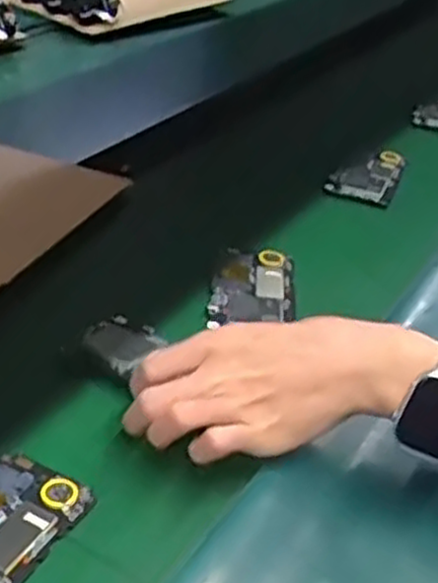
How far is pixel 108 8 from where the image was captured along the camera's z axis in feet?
3.80

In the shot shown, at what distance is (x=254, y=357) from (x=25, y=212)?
0.34 meters

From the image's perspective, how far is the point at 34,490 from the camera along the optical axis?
16.99 inches

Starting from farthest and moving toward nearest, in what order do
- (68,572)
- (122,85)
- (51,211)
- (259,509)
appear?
(122,85) → (51,211) → (259,509) → (68,572)

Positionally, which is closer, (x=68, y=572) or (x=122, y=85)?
(x=68, y=572)

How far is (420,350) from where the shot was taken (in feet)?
1.48

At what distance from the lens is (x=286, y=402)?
1.488 ft

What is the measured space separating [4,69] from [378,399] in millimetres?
784

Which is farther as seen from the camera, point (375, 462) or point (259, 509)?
point (375, 462)

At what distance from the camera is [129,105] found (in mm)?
1097

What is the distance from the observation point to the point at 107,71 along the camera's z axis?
3.506 feet

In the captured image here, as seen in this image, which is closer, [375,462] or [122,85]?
[375,462]

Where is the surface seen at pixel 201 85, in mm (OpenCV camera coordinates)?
(-24, -274, 1094)

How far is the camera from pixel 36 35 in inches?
46.77

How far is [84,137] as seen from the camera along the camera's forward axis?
1.12 m

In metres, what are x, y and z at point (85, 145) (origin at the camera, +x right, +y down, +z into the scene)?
(-0.188, -0.204, 1.135)

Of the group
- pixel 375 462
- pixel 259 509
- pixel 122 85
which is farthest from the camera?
pixel 122 85

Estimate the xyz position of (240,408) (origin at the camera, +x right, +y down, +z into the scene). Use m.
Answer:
(0.012, 0.067, 0.447)

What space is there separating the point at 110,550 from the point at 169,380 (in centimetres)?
10.1

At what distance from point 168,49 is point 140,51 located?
0.116 ft

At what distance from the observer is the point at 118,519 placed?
429 millimetres

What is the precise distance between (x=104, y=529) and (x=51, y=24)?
908 millimetres

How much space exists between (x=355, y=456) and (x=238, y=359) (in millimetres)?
120
